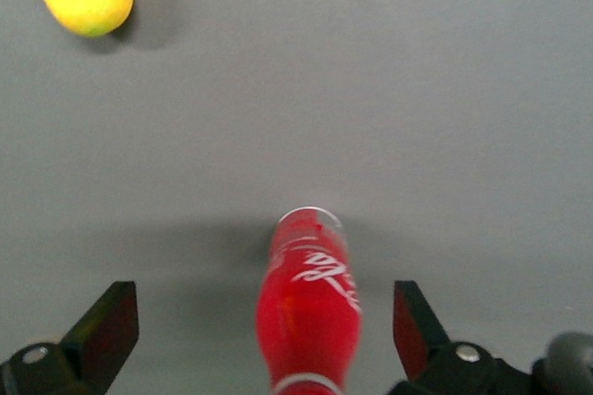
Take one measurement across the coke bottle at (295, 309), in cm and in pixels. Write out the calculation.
Physical size: about 4.5 cm
Edge pixels: (256, 309), (360, 309)
Size in the image = 360 - 256 = 104 px
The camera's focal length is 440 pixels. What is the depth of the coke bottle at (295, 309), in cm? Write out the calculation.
Distance from the camera = focal length * physical size / size in the image = 440 * 4.5 / 104 = 19.0 cm
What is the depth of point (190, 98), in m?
0.300
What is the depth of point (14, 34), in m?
0.295
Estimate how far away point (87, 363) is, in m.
0.107
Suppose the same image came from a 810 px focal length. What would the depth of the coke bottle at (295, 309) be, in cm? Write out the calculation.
Distance from the camera = focal length * physical size / size in the image = 810 * 4.5 / 104 = 35.0 cm
